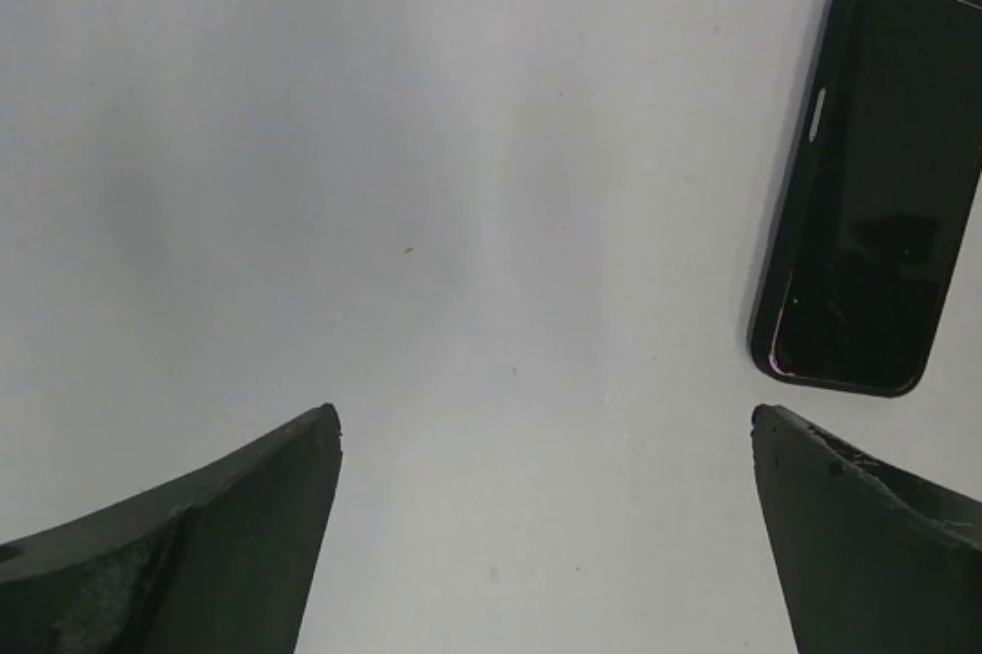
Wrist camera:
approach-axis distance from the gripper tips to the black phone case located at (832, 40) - 16 centimetres.
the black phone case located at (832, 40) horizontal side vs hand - Right.
